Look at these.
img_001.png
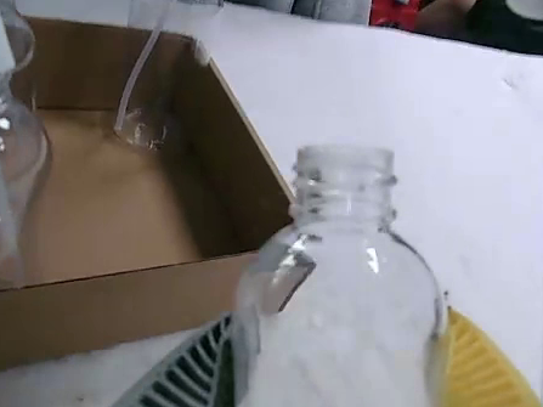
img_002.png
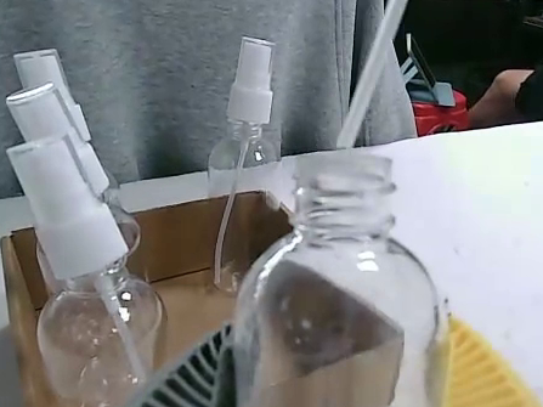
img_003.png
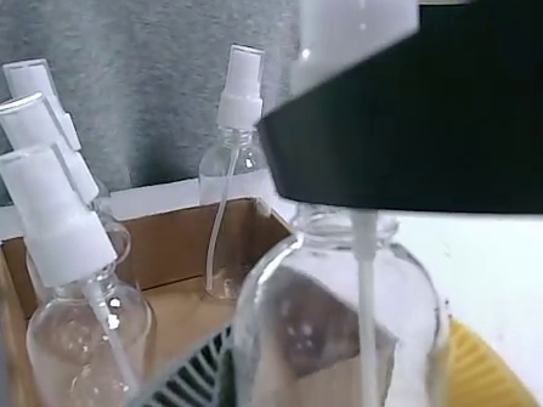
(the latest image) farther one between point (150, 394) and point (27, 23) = point (27, 23)
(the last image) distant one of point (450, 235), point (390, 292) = point (450, 235)
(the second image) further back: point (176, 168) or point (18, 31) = point (176, 168)
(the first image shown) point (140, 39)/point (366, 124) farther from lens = point (366, 124)
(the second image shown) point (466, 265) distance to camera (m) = 0.41
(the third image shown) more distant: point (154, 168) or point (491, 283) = point (154, 168)
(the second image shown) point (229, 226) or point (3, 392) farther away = point (229, 226)
